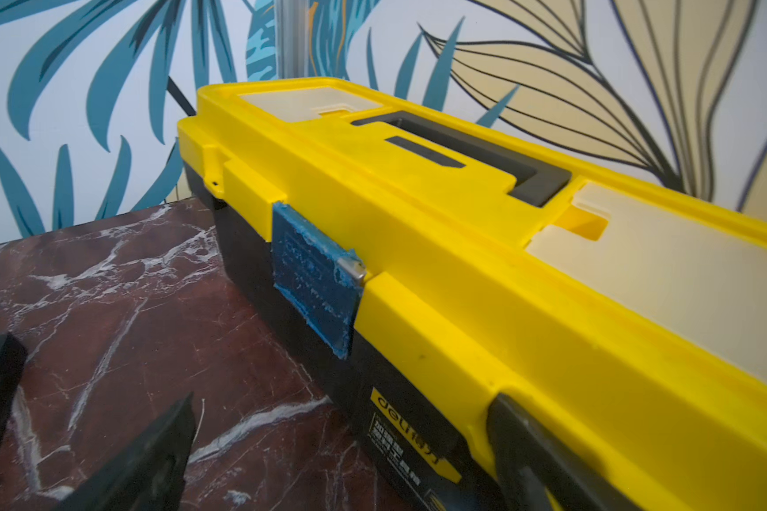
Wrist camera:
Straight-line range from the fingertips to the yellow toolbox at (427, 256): 5 centimeters.
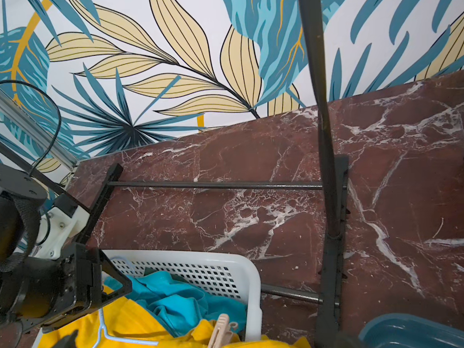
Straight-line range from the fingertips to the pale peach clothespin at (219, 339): 21 centimeters.
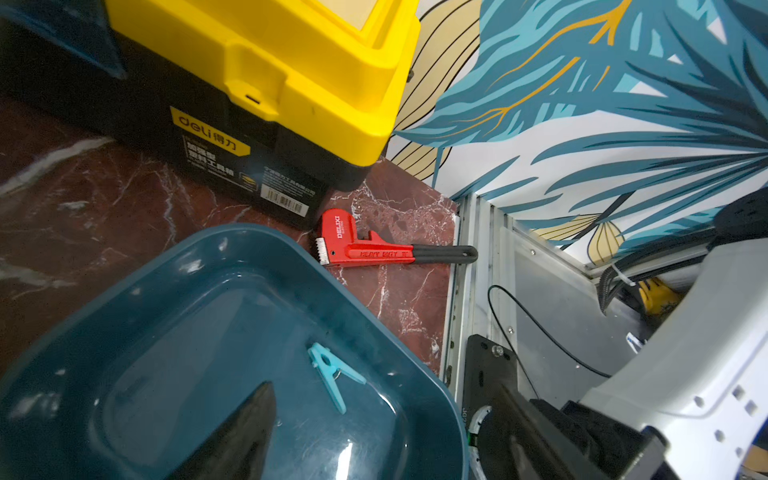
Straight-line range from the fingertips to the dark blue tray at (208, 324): 18 centimeters.
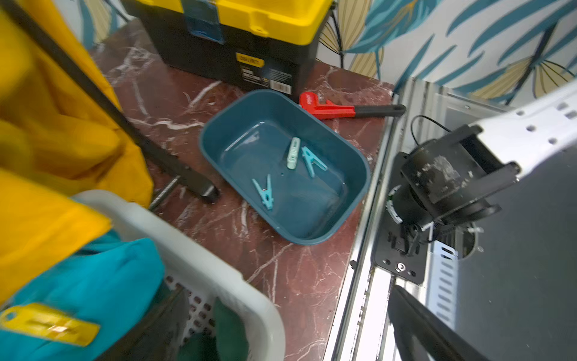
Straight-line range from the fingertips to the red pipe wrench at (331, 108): 37 centimeters.
